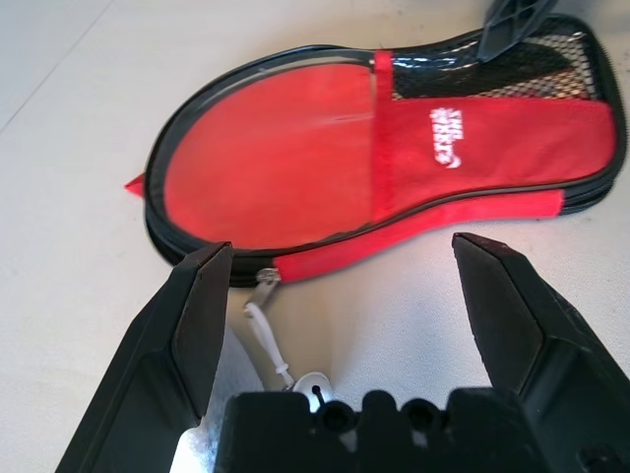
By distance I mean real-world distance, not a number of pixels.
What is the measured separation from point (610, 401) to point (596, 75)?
0.698ft

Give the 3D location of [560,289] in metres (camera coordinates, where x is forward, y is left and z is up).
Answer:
(0.173, -0.110, -0.023)

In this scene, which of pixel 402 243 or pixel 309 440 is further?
pixel 402 243

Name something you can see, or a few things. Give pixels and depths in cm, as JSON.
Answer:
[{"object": "white logo", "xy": [445, 136], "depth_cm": 21.0}]

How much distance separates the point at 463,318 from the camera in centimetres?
17.7

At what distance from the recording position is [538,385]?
0.257ft

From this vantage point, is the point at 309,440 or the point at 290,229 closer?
the point at 309,440

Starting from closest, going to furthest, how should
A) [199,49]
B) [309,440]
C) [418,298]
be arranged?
[309,440] < [418,298] < [199,49]

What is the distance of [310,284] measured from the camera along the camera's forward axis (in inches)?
7.88

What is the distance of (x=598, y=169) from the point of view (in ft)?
0.61

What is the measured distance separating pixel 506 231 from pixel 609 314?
5.5 cm

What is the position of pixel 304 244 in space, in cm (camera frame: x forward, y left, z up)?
(20.3, 0.5, -0.3)

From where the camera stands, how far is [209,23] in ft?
1.12

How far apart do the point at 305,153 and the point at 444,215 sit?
0.298 ft

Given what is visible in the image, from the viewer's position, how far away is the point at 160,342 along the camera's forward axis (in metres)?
0.08

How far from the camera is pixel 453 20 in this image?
276 millimetres

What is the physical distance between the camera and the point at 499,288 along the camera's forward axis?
0.09m

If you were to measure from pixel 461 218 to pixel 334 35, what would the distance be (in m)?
0.19
